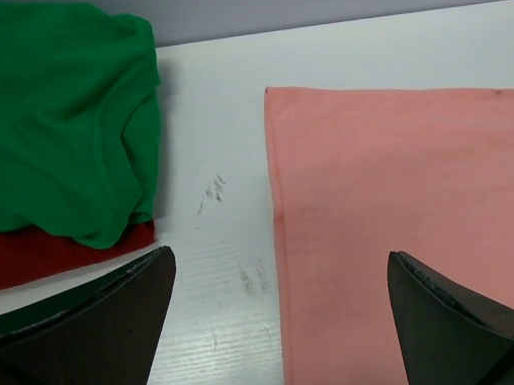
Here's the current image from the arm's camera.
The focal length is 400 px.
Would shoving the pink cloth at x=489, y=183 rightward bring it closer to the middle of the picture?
no
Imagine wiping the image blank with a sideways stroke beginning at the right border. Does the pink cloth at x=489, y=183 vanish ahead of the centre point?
yes
